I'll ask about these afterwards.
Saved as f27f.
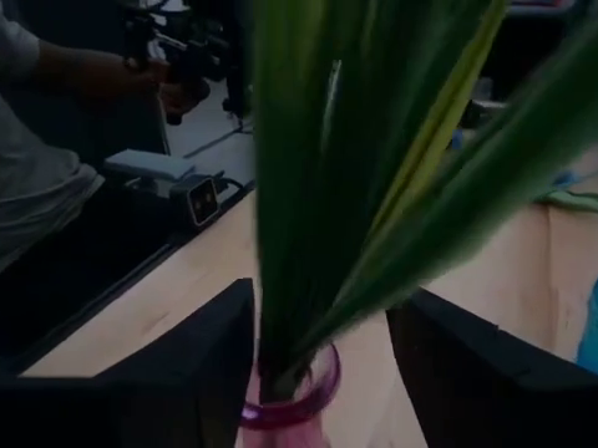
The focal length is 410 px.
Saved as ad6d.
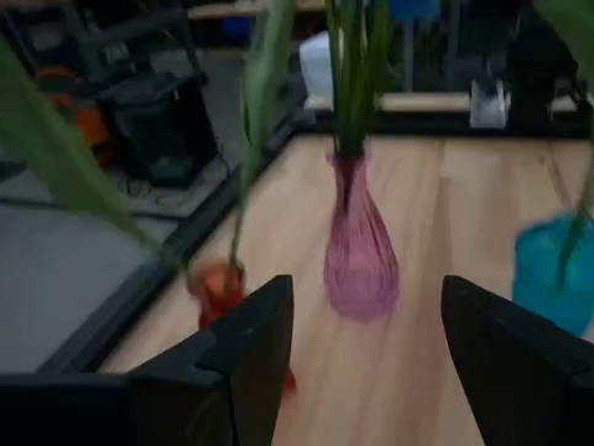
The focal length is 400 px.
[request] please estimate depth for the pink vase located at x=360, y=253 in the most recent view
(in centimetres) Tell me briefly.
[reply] I'd say 32.5 centimeters.
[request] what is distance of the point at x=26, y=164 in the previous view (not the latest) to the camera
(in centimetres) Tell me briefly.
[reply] 67.1 centimeters, roughly.
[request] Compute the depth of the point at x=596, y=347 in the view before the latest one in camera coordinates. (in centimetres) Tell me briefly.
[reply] Maybe 22.1 centimeters.
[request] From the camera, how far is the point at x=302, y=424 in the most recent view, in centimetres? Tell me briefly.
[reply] The camera is 27.9 centimeters from the point at x=302, y=424 in the most recent view.
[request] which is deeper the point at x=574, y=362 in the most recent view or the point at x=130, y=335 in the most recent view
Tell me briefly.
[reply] The more distant is the point at x=130, y=335 in the most recent view.
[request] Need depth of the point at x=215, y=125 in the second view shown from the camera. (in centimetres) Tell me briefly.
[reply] Roughly 293.0 centimeters.
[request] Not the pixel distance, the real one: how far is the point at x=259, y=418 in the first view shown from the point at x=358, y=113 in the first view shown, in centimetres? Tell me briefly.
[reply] They're about 7.6 centimeters apart.
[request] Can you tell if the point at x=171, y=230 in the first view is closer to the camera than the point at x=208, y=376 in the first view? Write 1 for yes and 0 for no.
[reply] 0
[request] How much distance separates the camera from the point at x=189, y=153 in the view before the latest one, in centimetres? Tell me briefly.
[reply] 300.8 centimeters or so.
